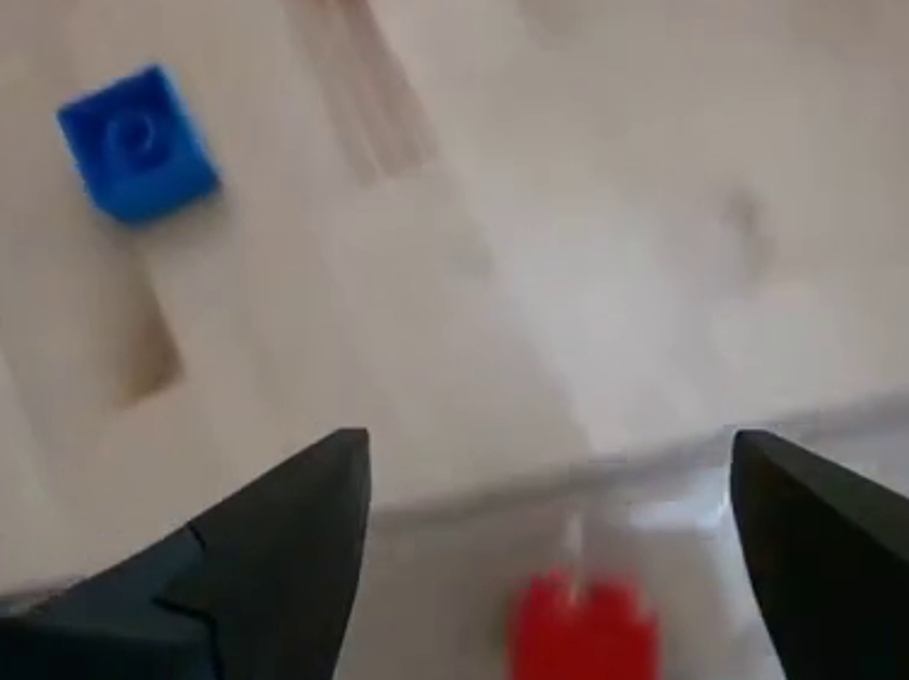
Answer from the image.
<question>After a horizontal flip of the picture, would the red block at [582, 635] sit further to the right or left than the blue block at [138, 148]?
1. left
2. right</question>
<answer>1. left</answer>
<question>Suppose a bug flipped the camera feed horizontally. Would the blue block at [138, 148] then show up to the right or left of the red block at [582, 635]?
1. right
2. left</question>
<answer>1. right</answer>
